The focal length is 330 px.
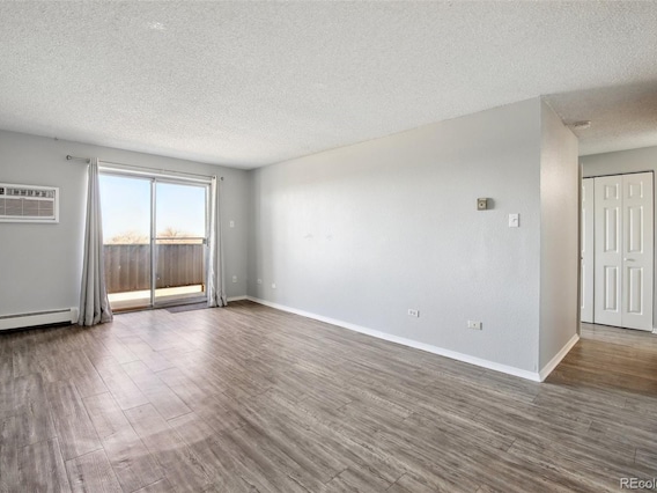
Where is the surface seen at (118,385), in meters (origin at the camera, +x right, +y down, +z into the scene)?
(-1.82, 1.21, 2.80)

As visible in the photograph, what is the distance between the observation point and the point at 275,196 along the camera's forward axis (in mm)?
6052

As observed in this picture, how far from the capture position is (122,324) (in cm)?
475

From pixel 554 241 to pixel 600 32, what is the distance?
6.21 feet

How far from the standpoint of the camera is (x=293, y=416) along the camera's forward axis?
2.36 m

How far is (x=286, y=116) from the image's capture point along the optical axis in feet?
11.8

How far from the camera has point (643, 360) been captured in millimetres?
3482

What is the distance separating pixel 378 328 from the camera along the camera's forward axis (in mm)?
4281

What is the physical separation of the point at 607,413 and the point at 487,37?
280 cm

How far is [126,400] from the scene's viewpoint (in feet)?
8.36

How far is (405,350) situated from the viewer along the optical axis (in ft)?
12.4

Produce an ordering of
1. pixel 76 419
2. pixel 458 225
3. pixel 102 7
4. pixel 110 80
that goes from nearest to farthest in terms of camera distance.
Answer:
pixel 102 7, pixel 76 419, pixel 110 80, pixel 458 225

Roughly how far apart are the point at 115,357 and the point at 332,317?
9.09ft

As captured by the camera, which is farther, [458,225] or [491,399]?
[458,225]

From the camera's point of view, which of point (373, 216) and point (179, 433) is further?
point (373, 216)

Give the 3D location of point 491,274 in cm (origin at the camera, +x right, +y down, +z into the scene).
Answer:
(163, 29, 329)

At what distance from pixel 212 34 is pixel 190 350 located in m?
3.12

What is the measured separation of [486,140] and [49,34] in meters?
3.67

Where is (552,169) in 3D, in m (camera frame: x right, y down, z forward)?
(2.22, -0.76, 3.27)

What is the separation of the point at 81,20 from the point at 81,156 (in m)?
3.52

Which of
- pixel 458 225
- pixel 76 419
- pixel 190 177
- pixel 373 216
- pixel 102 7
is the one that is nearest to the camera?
pixel 102 7

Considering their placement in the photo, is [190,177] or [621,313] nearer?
[621,313]

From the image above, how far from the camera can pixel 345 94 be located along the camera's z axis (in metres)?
3.02
